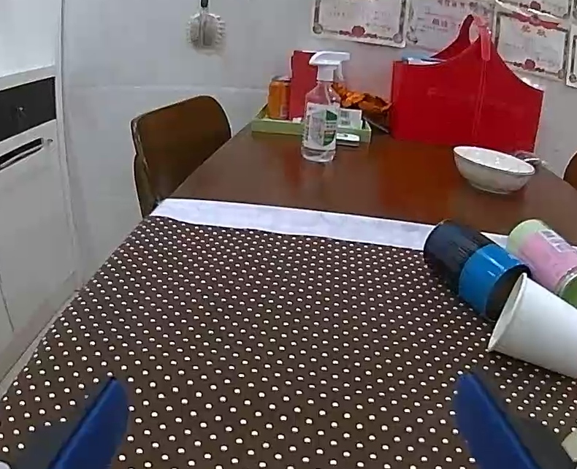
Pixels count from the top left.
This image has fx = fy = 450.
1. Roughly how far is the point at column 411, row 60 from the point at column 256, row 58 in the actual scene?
0.475 meters
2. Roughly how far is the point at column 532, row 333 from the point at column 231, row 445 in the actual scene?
0.252 meters
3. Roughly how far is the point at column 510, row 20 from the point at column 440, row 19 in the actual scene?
0.231 meters
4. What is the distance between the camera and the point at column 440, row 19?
1.194 meters
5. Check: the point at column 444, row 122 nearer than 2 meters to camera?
Yes
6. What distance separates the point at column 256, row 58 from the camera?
1.303 meters
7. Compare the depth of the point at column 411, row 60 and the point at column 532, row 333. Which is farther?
The point at column 411, row 60
